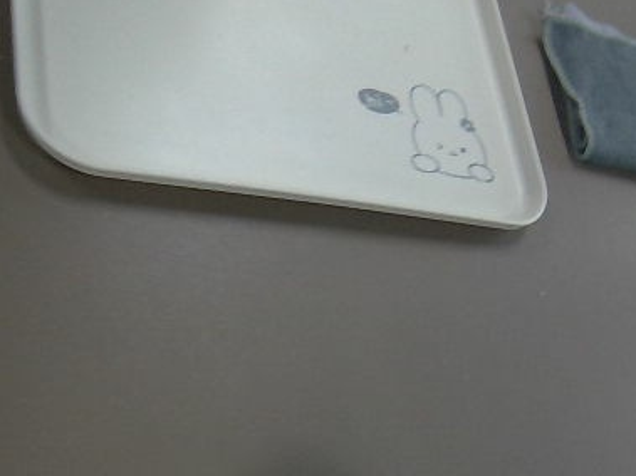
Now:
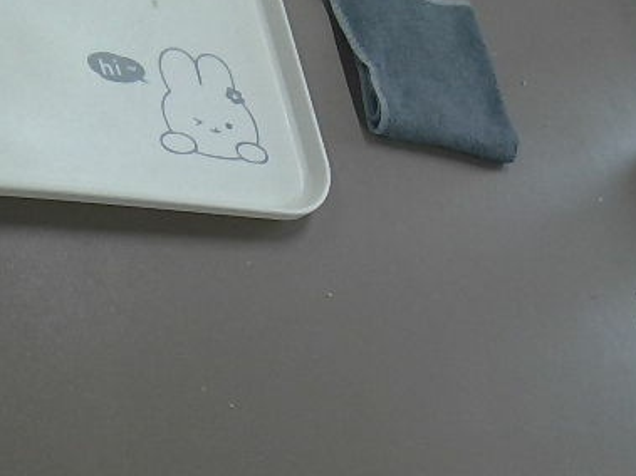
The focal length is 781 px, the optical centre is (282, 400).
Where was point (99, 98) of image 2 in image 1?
[367, 126]
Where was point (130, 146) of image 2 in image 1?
[389, 165]
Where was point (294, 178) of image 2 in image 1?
[515, 195]
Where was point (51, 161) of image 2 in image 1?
[334, 175]
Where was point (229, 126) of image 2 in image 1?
[463, 150]
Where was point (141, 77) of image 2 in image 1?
[397, 109]
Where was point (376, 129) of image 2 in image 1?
[582, 156]
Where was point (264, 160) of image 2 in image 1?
[490, 179]
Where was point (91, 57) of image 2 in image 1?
[360, 93]
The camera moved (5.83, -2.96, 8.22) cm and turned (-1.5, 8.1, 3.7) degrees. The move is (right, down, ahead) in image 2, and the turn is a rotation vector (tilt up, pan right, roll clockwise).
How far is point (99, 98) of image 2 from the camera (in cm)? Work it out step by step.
Match in image 1: (367, 126)
Lens distortion: small
With the camera's turn undone = (367, 126) rotated by (1.5, -8.1, -3.7) degrees = (238, 103)
Shift in x = 238 - 99 = 139 px
Pixels from centre = 238 - 282 = -44 px
Depth = (focal length * move right - pixels from centre * move ahead) / shift = (781 * 5.83 - (-44) * 8.22) / 139 = (4553.23 - (-361.68)) / 139 = 4914.91 / 139 = 35.4 cm
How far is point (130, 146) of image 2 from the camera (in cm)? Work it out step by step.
Match in image 1: (389, 165)
Lens distortion: small
With the camera's turn undone = (389, 165) rotated by (1.5, -8.1, -3.7) degrees = (262, 142)
Shift in x = 262 - 130 = 132 px
Pixels from centre = 262 - 282 = -20 px
Depth = (focal length * move right - pixels from centre * move ahead) / shift = (781 * 5.83 - (-20) * 8.22) / 132 = (4553.23 - (-164.4)) / 132 = 4717.63 / 132 = 35.7 cm
